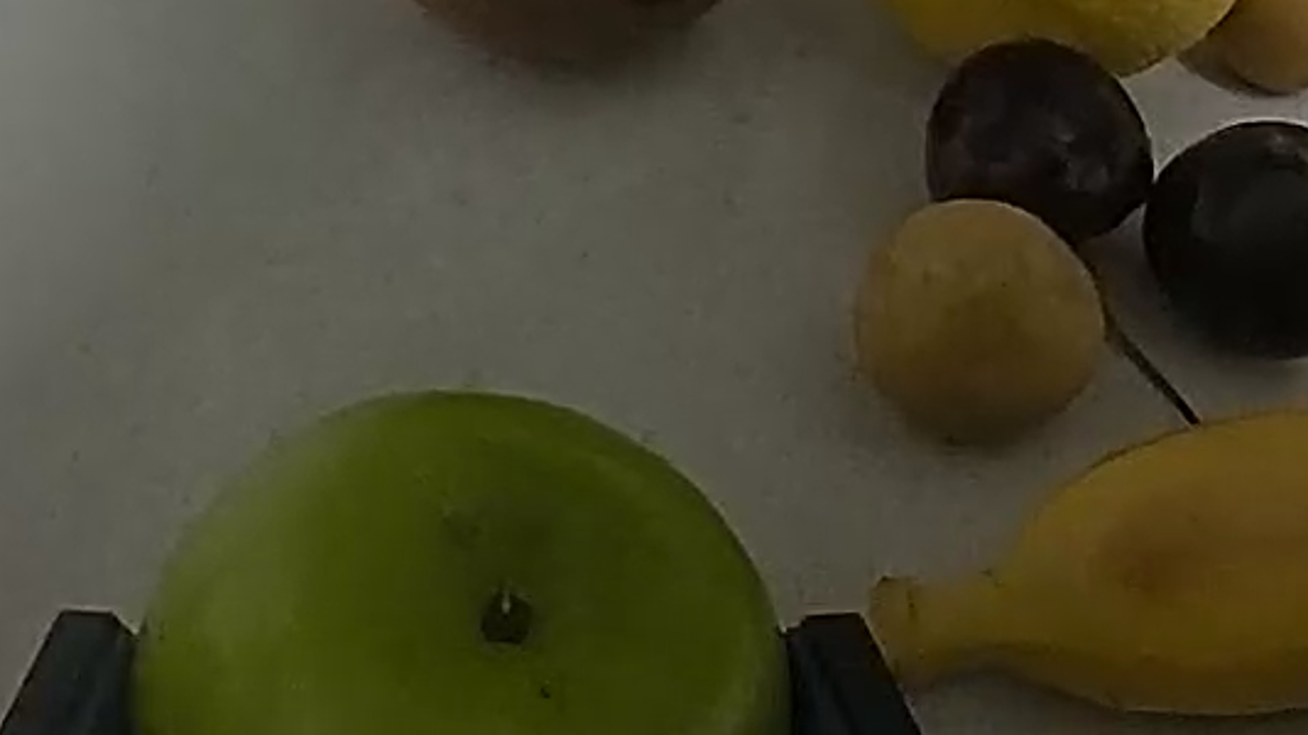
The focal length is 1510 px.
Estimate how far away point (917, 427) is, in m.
0.164
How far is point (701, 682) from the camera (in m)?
0.101
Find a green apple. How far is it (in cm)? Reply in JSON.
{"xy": [451, 674], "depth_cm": 9.7}
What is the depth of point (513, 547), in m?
0.105
